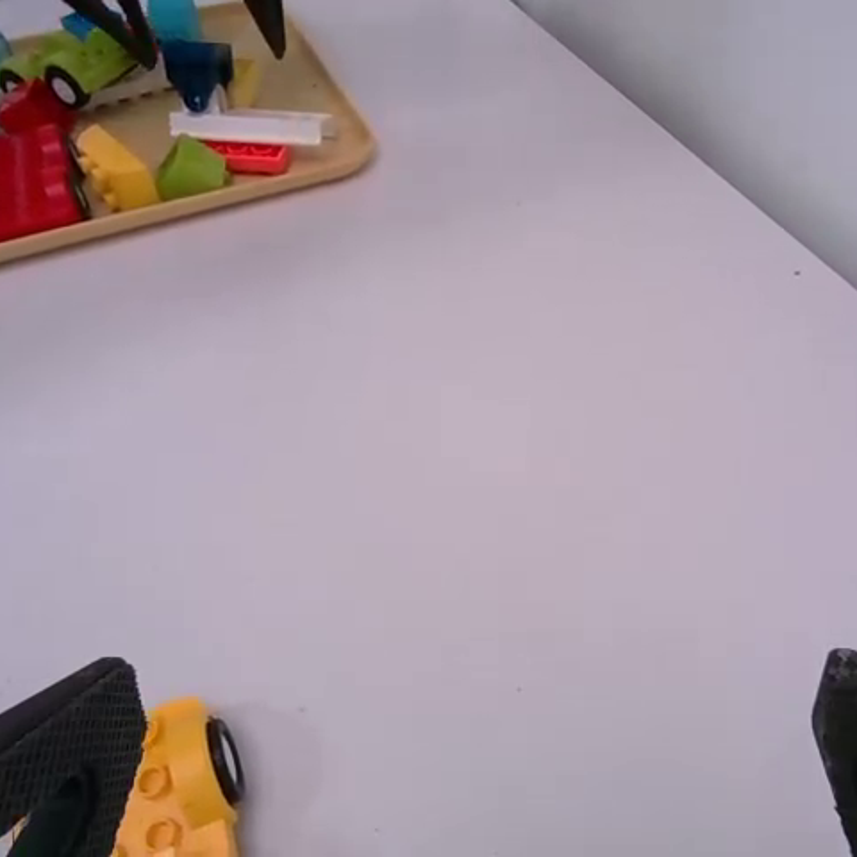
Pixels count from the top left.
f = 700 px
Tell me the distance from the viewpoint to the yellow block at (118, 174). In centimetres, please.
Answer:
39.7 centimetres
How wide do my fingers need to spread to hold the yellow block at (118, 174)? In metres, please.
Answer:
0.029 metres
